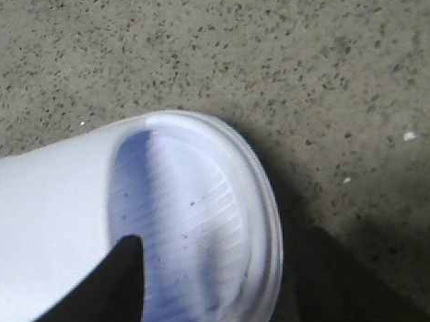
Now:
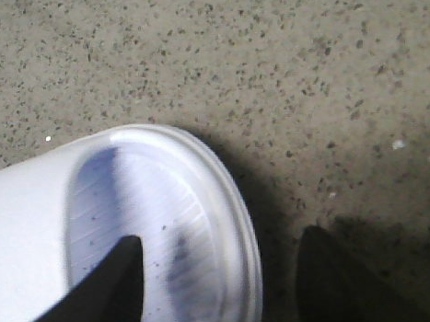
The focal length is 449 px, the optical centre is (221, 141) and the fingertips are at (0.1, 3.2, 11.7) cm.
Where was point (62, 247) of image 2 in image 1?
[105, 212]
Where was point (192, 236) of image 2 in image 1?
[219, 211]
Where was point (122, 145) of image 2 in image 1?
[157, 128]
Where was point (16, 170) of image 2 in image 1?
[55, 148]
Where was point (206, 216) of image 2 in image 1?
[233, 193]
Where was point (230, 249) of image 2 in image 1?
[255, 224]
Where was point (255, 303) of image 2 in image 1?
[276, 270]
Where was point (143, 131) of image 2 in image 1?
[176, 115]
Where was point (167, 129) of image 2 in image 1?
[198, 115]
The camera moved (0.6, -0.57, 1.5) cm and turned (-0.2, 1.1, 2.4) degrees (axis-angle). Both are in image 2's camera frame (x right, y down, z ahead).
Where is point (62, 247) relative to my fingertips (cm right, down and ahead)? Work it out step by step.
Same point in image 1: (105, 212)
Lens distortion: small
Without the rotation = (105, 212) rotated by (0.2, -1.1, -2.4) degrees = (99, 216)
Parallax in x = 99 - 62 = 37 px
Pixels from centre = 99 - 221 = -122 px
Depth = (focal length * move right - pixels from centre * move ahead) / parallax = (449 * 0.6 - (-122) * 1.5) / 37 = (269.4 - (-183)) / 37 = 452.4 / 37 = 12.2 cm
Right of the camera = (x - centre x) * depth / focal length = (62 - 221) * 12.2 / 449 = -4.3 cm
Down from the camera = (y - centre y) * depth / focal length = (247 - 141) * 12.2 / 449 = 2.9 cm
Offset = (right, down, depth) - fingertips = (-4.3, 2.9, 12.2) - (0.1, 3.2, 11.7) = (-4.4, -0.3, 0.5) cm
Would the fingertips close on that exact spot? maybe
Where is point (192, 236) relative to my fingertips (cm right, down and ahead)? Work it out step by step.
Same point in image 1: (219, 211)
Lens distortion: small
Without the rotation = (219, 211) rotated by (0.2, -1.1, -2.4) degrees = (213, 210)
Parallax in y = 210 - 236 = -26 px
Pixels from centre = 210 - 141 = 69 px
Depth = (focal length * move down - pixels from centre * move ahead) / parallax = (449 * (-0.57) - 69 * 1.5) / (-26) = (-255.93 - 103.5) / (-26) = -359.43 / (-26) = 13.8 cm
Right of the camera = (x - centre x) * depth / focal length = (192 - 221) * 13.8 / 449 = -0.9 cm
Down from the camera = (y - centre y) * depth / focal length = (236 - 141) * 13.8 / 449 = 2.9 cm
Offset = (right, down, depth) - fingertips = (-0.9, 2.9, 13.8) - (0.1, 3.2, 11.7) = (-1.0, -0.3, 2.1) cm
Would the fingertips close on that exact spot? no
